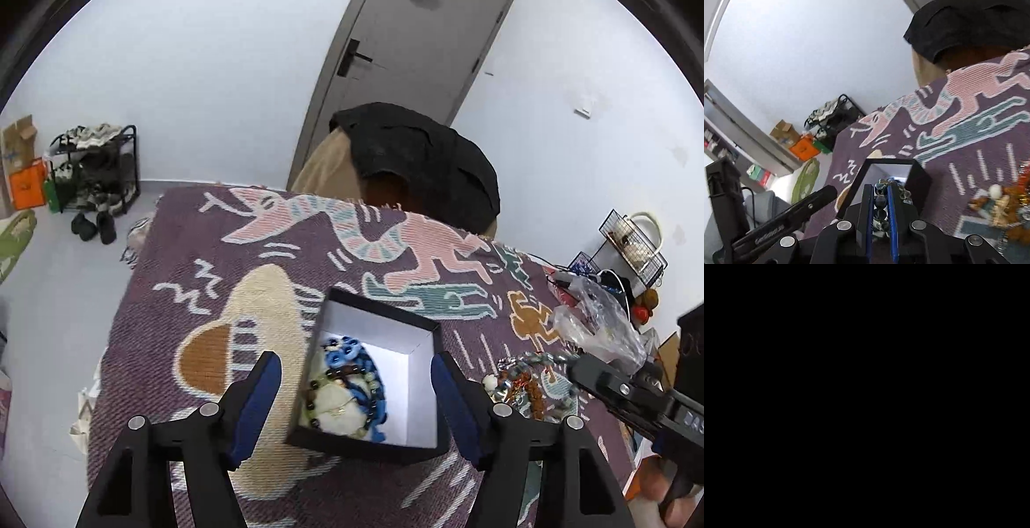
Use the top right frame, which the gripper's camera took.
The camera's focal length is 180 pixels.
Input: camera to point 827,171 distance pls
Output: 2.05m
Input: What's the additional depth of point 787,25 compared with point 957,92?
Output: 1.11m
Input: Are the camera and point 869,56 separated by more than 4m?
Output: no
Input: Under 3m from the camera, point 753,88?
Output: yes
